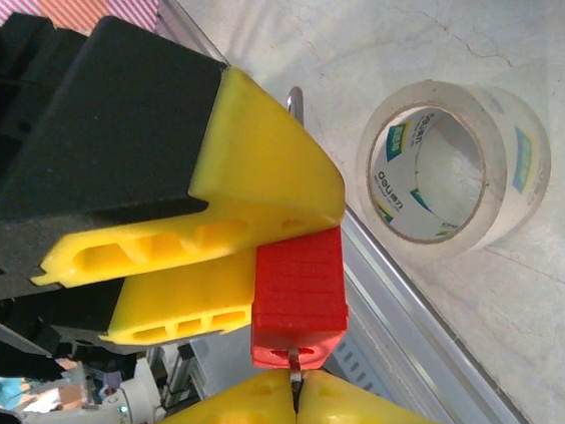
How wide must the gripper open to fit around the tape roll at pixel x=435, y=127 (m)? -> It's about 0.110 metres across.
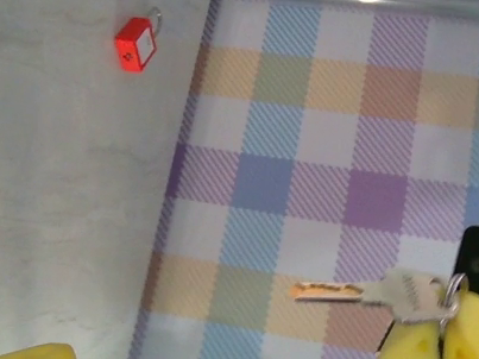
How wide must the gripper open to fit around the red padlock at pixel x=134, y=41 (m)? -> It's about 0.042 metres across.
